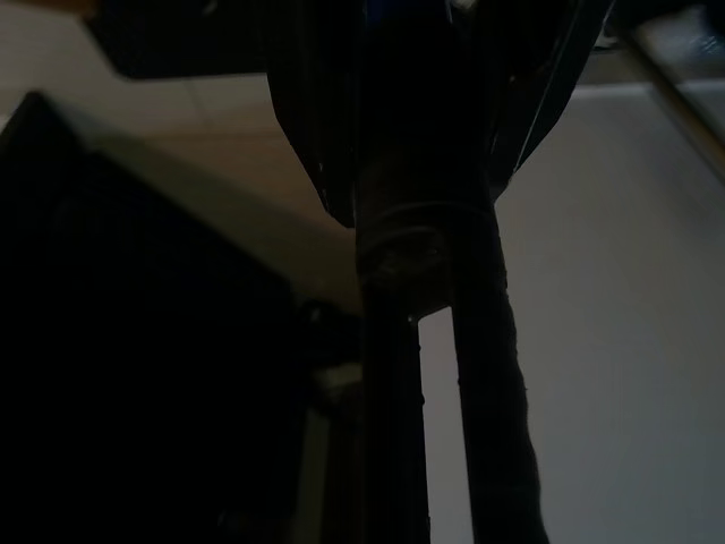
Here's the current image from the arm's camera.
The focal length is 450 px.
The Euclidean distance from the surface at (214,124) to the surface at (657,507) measures 82.7 centimeters.
In camera coordinates, the surface at (509,326) has a depth of 6.2 centimeters.
The surface at (233,116) sits deeper in the scene than the surface at (657,507), by 44.2 centimeters.
